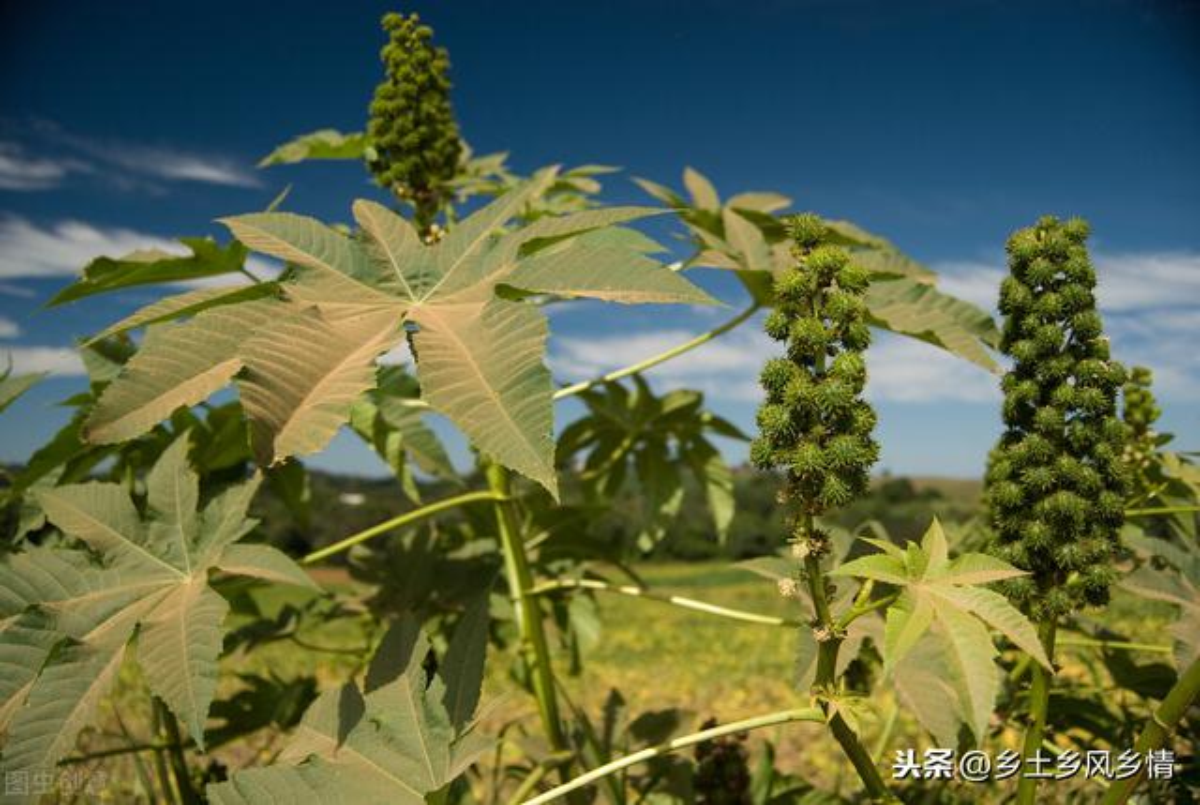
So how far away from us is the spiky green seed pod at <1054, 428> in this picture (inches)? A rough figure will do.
33
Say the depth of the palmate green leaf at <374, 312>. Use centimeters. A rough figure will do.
82
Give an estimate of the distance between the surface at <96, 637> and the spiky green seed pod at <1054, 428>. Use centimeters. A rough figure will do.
71
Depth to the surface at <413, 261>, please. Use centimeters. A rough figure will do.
88
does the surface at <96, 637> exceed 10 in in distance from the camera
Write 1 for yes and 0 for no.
1
